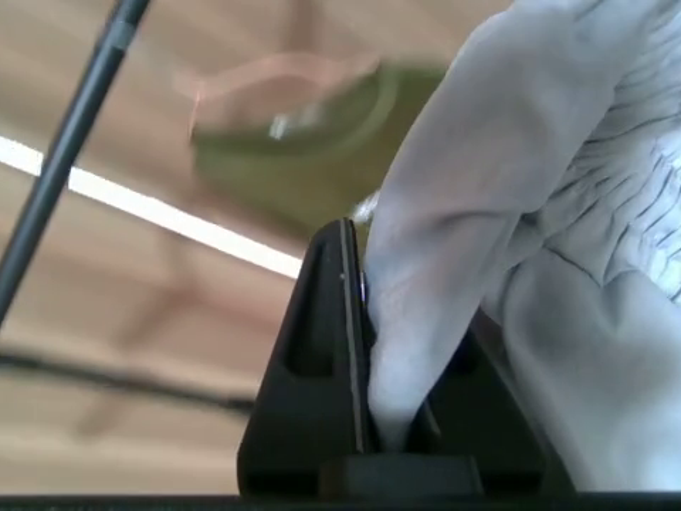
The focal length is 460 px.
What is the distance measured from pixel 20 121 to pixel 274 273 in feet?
1.35

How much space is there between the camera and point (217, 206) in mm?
677

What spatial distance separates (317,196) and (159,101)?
24.0 cm

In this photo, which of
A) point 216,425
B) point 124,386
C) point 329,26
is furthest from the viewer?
point 216,425

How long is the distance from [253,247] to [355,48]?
33.9 centimetres

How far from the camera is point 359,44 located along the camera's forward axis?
26.71 inches

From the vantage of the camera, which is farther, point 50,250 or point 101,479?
point 101,479

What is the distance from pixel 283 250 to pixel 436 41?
41.6 centimetres

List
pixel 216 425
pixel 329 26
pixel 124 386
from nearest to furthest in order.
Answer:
pixel 124 386, pixel 329 26, pixel 216 425

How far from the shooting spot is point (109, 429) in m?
0.75

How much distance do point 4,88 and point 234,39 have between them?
27.3cm

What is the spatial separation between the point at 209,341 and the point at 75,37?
18.81 inches

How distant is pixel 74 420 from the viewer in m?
0.71

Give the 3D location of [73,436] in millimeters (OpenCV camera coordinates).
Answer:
(-432, 292, 723)

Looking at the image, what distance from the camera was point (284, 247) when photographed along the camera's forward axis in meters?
0.76

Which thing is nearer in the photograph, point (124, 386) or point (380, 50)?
point (124, 386)

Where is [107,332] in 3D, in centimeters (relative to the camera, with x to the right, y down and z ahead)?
(-35.0, 11.6, 67.6)

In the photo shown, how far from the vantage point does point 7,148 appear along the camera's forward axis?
0.53 metres

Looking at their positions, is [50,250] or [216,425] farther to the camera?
[216,425]

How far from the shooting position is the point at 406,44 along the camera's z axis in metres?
0.71

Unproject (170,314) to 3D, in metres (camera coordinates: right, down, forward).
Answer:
(-0.267, 0.092, 0.713)

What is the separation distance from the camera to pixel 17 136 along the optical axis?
0.53 m

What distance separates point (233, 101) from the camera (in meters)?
0.62
